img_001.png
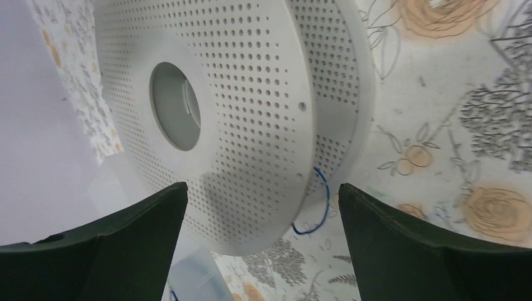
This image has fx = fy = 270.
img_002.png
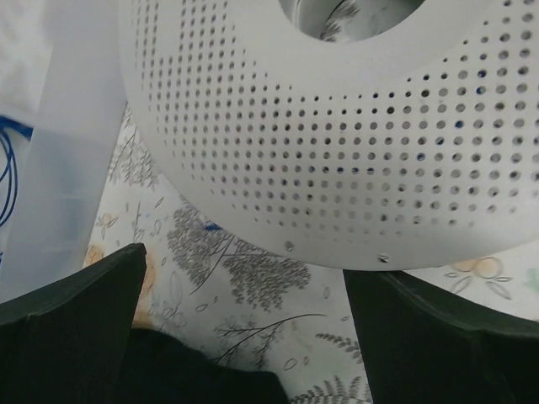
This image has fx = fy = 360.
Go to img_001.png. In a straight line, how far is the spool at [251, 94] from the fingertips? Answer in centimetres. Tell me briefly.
Roughly 5.5 centimeters.
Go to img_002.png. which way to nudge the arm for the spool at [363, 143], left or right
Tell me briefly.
Should be right.
